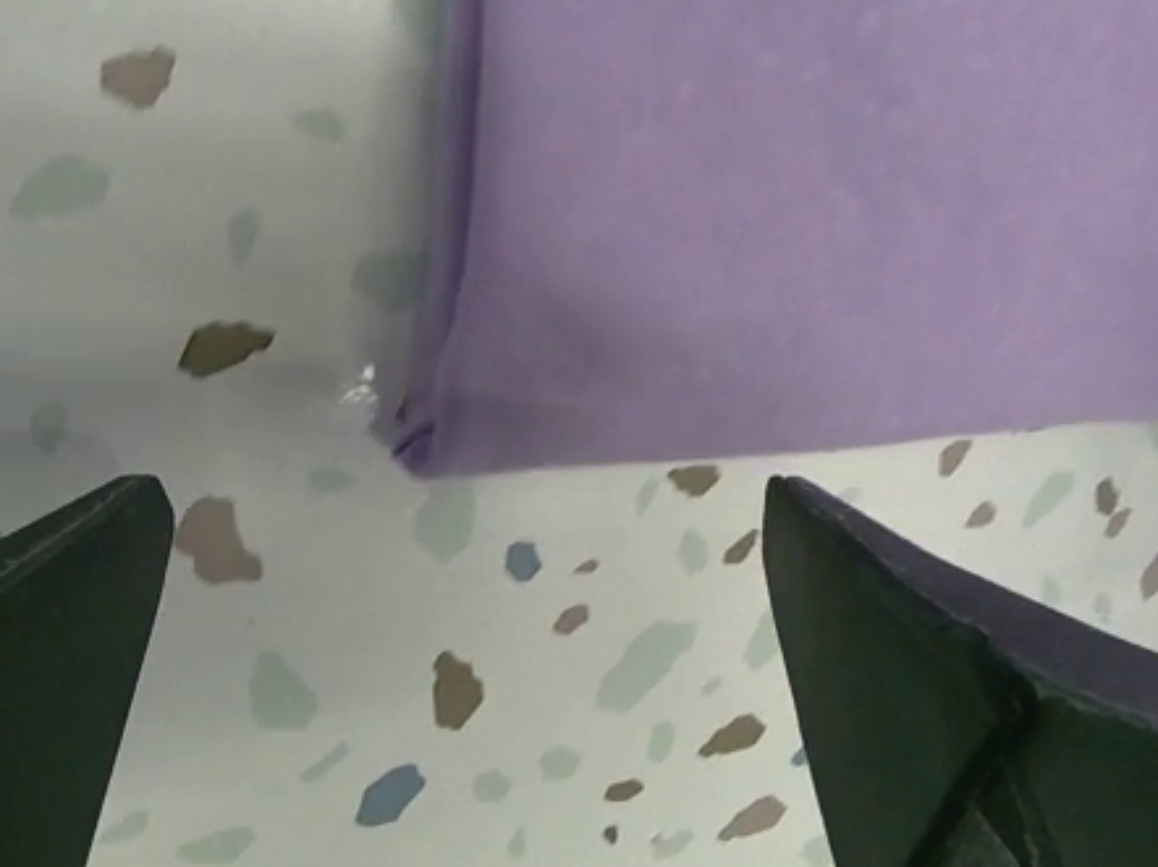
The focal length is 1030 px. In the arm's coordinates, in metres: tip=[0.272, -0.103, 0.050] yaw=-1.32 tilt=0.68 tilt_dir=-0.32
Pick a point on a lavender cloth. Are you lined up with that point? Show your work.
Lavender cloth: pixel (894, 32)
Going straight down, the gripper lands at: (379, 406)
Error right in the image ≈ 0.110 m
Error up in the image ≈ 0.065 m
Image right, in the arm's axes = (cos(yaw), sin(yaw)) = (cos(-1.32), sin(-1.32)) = (0.248, -0.969)
Image up, in the arm's axes = (-sin(yaw), cos(yaw)) = (0.969, 0.248)
Move = error right * image right + error up * image up = 0.110 * (0.248, -0.969) + 0.065 * (0.969, 0.248) = (0.090, -0.090) m
New position = tip + move = (0.272, -0.103) + (0.090, -0.090) = (0.362, -0.193) m
Length of the move = sqrt(0.090^2 + (-0.090)^2) = 0.127 m
Lined up (within 0.02 m)? 0.127 >= 0.02, so no
